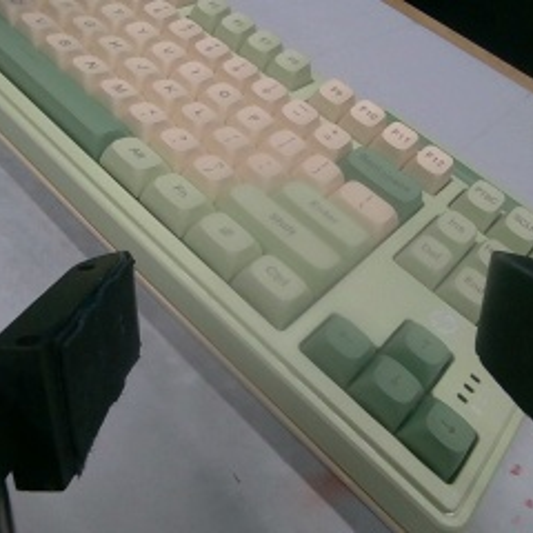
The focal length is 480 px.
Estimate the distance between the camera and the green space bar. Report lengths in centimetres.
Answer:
18.3
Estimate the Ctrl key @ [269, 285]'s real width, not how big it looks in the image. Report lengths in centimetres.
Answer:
2.3
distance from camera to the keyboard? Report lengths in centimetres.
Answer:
17.8
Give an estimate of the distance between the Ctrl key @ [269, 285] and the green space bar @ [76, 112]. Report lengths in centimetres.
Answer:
10.2
